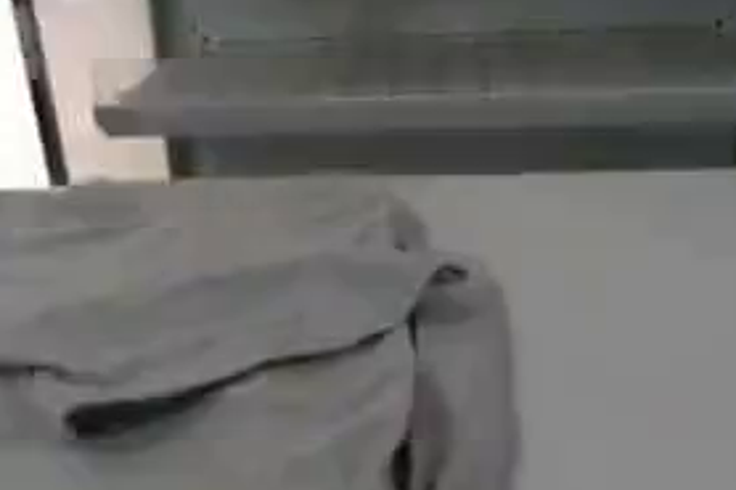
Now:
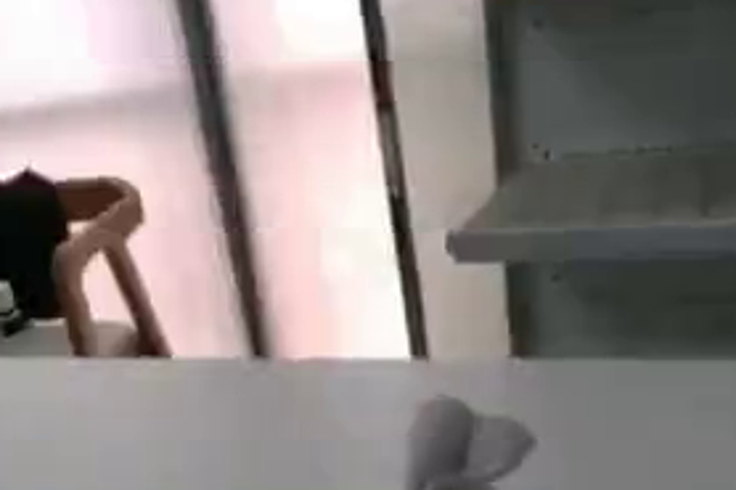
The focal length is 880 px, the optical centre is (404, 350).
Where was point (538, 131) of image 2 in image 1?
[196, 12]
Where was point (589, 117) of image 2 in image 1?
[245, 1]
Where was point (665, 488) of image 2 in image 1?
[231, 260]
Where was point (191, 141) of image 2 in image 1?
out of view
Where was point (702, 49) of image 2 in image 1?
out of view
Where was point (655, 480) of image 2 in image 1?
[223, 255]
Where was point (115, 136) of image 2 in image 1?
out of view
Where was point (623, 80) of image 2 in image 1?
out of view
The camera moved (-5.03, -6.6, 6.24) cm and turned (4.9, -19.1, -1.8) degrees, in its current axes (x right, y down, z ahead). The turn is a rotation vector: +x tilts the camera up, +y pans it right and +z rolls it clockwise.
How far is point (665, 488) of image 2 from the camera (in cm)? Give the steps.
Match in image 1: (231, 260)
Lens distortion: small
Without the rotation = (231, 260) rotated by (-4.9, 19.1, 1.8) degrees = (529, 336)
Disparity in y = 336 − 488 = -152 px
Pixels from centre = 336 − 350 = -14 px
Depth = (focal length × move down − pixels from centre × move ahead) ÷ disparity = (880 × (-6.6) − (-14) × 6.24) ÷ (-152) = (-5808 − (-87.36)) ÷ (-152) = -5720.64 ÷ (-152) = 37.6 cm
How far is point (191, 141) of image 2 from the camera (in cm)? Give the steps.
Match in image 1: out of view, so can't triangulate
Depth by eye ≈ 191.4 cm
